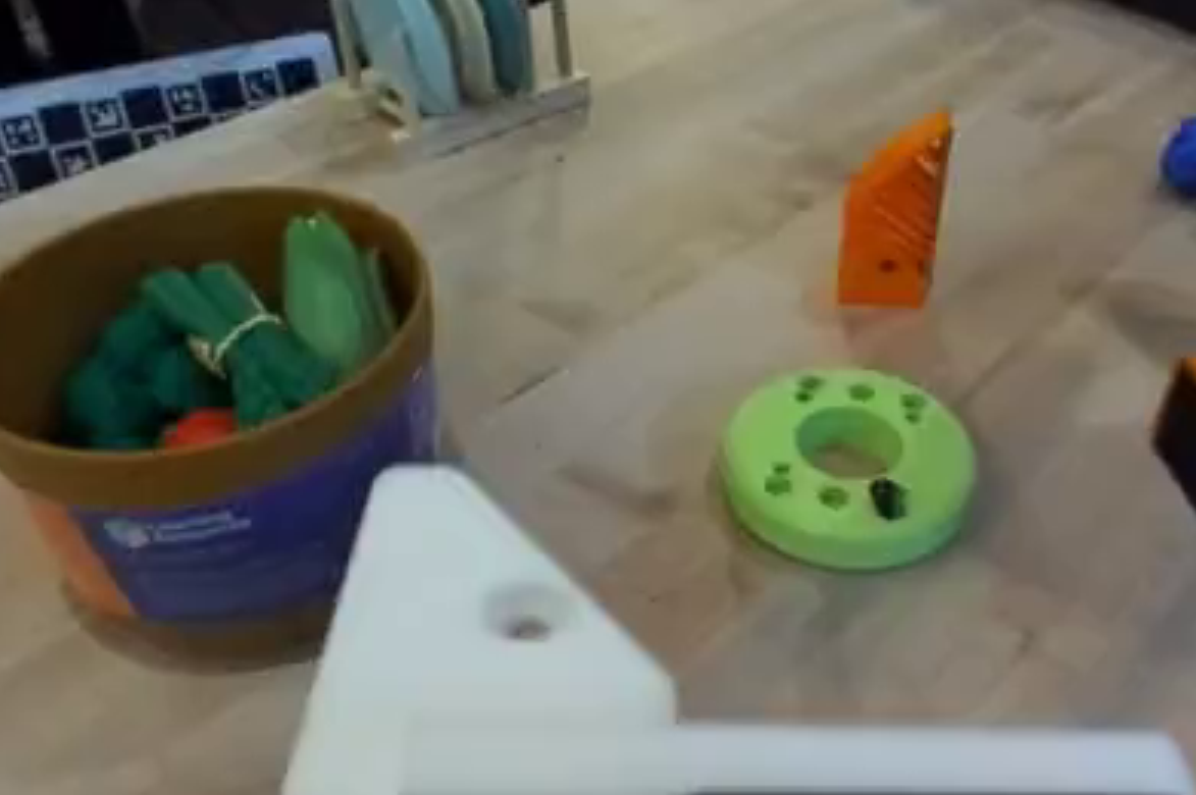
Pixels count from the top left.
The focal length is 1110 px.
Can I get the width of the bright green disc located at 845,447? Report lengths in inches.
Best guess: 3.4 in.
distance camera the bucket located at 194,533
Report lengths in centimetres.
Its depth is about 30.0 cm.
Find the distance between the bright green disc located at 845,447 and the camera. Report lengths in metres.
Its depth is about 0.418 m.
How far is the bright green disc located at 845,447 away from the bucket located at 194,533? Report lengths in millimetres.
The distance is about 228 mm.
